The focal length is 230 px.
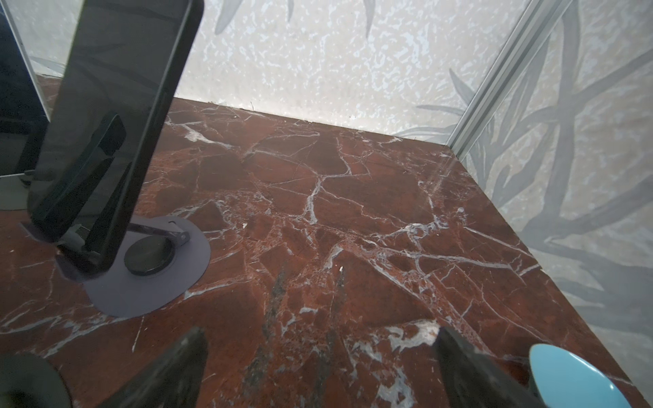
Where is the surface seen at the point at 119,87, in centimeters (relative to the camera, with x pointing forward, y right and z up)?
(11.3, -9.8, 5.5)

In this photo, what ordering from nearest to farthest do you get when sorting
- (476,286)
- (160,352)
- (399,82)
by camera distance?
1. (160,352)
2. (476,286)
3. (399,82)

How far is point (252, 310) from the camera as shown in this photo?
17.5cm

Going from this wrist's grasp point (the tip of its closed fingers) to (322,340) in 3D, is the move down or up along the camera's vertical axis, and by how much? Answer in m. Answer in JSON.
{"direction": "down", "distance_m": 0.042}

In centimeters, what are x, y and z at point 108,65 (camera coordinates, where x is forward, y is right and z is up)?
(11.5, -10.6, 6.6)

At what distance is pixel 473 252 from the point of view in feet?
0.87

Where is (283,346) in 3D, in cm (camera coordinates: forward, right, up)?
(16.2, -2.5, -9.3)

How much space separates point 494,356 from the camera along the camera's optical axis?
187 mm

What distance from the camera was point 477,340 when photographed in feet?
0.64

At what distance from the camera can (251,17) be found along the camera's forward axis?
352 mm

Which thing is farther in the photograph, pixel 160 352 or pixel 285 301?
pixel 285 301

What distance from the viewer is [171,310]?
165 mm

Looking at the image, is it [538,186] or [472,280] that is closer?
[472,280]

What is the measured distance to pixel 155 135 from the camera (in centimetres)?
11.2

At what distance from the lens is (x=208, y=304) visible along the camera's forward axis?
0.565ft

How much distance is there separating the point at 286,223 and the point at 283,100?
277 mm

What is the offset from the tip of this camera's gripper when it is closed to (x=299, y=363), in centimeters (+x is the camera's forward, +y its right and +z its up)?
(6.1, -1.4, -5.0)

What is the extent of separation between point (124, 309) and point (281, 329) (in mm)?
109

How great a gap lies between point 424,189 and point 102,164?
341 millimetres

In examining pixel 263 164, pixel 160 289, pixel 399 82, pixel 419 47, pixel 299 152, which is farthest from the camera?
pixel 399 82

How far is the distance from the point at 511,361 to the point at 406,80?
1.317ft

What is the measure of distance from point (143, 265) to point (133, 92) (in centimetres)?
12.4

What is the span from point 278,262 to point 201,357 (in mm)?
116

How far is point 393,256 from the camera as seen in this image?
0.24 metres

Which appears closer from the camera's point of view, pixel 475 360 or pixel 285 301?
pixel 475 360

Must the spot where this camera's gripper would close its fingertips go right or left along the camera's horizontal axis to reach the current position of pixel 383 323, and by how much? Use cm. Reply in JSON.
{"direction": "right", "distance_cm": 5.2}

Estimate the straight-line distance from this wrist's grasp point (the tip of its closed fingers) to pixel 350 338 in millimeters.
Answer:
93
